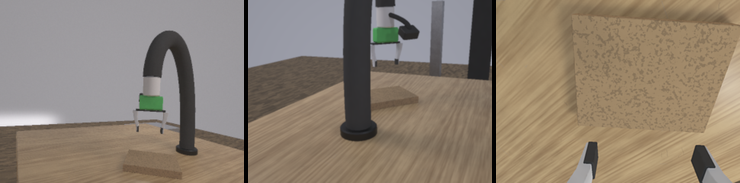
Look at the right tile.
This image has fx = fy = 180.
Prompt: Which is closest to the camera between point column 583, row 62 and point column 665, row 116?
Response: point column 583, row 62

Prompt: Which is closest to the camera between point column 731, row 46 and point column 550, row 55?
Response: point column 731, row 46

Prompt: Which is closest to the camera between point column 556, row 90 and point column 500, row 11?
Response: point column 500, row 11

Prompt: How far back from the lens is the box at column 649, row 71, in centimetres?
Response: 19.9 centimeters

Prompt: Let me check the distance from the box at column 649, row 71 to point column 603, row 60. In centimetres, please.
Response: 5.3 centimeters

Prompt: Point column 603, row 60 — depth, in centimetres?
Response: 19.4 centimeters

